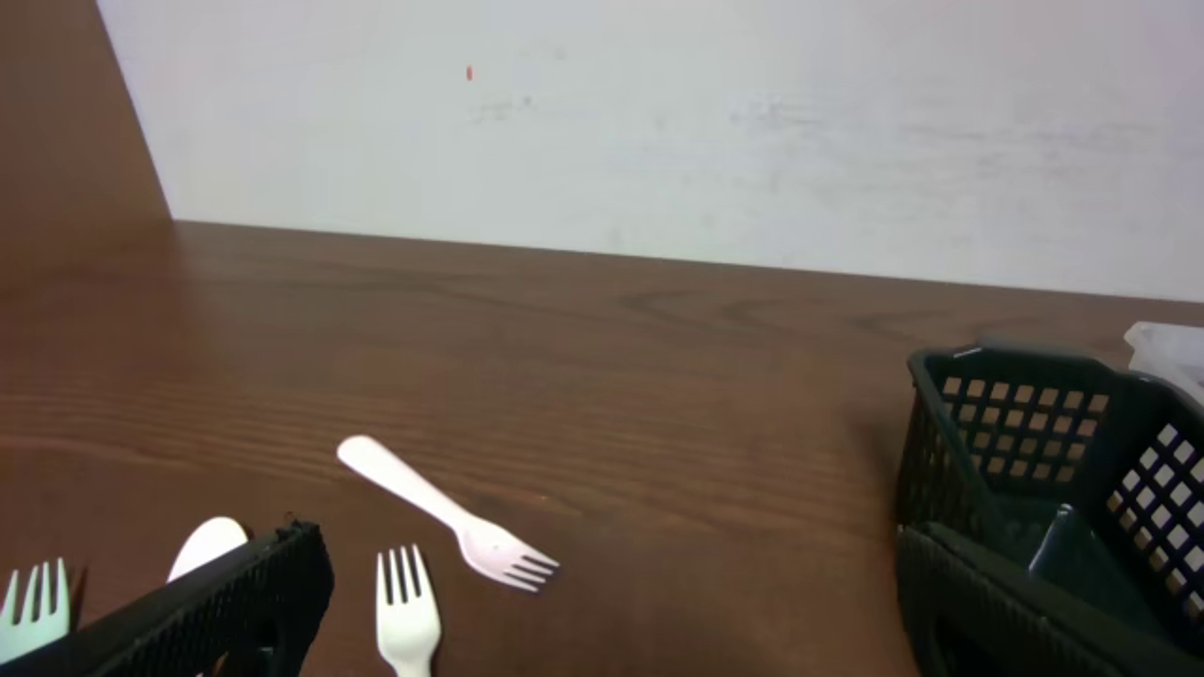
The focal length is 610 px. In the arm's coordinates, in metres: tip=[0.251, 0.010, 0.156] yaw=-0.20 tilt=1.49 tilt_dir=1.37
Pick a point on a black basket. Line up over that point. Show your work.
Black basket: pixel (1056, 450)
Where the gripper would land: below the image
Error right in the image ≈ 0.251 m
Error up in the image ≈ 0.187 m
Image right, in the arm's axes = (cos(yaw), sin(yaw)) = (cos(-0.20), sin(-0.20)) = (0.980, -0.199)
Image up, in the arm's axes = (-sin(yaw), cos(yaw)) = (0.199, 0.980)
Move = error right · image right + error up · image up = 0.251 · (0.980, -0.199) + 0.187 · (0.199, 0.980) = (0.283, 0.133) m
New position = tip + move = (0.251, 0.010) + (0.283, 0.133) = (0.534, 0.143) m
Length of the move = √(0.283² + 0.133²) = 0.313 m
Lined up to begin with (within 0.02 m)? 0.313 ≥ 0.02, so no
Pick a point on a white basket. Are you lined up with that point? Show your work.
White basket: pixel (1169, 345)
Where the gripper would land: below the image
Error right in the image ≈ 0.328 m
Error up in the image ≈ 0.233 m
Image right, in the arm's axes = (cos(yaw), sin(yaw)) = (cos(-0.20), sin(-0.20)) = (0.980, -0.199)
Image up, in the arm's axes = (-sin(yaw), cos(yaw)) = (0.199, 0.980)
Move = error right · image right + error up · image up = 0.328 · (0.980, -0.199) + 0.233 · (0.199, 0.980) = (0.368, 0.163) m
New position = tip + move = (0.251, 0.010) + (0.368, 0.163) = (0.619, 0.173) m
Length of the move = √(0.368² + 0.163²) = 0.402 m
Lined up (within 0.02 m)? 0.402 ≥ 0.02, so no
